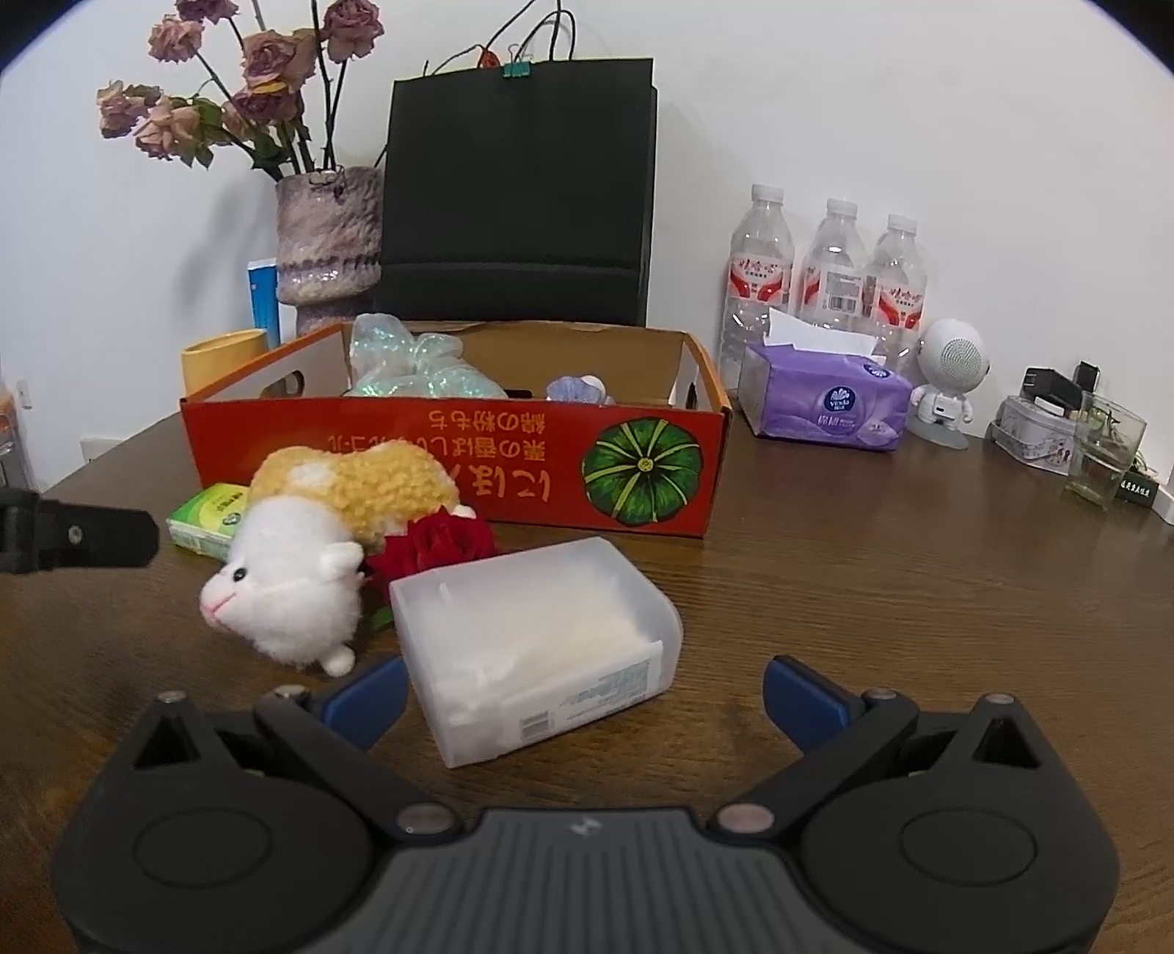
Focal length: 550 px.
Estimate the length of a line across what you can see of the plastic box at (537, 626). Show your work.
Real size ≈ 6.5 cm
Edges: (510, 553), (574, 728)
Apparent size = √((574 - 510)² + (728 - 553)²) = 186 px
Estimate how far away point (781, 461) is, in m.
0.40
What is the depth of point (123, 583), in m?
0.22
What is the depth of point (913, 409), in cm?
51.1
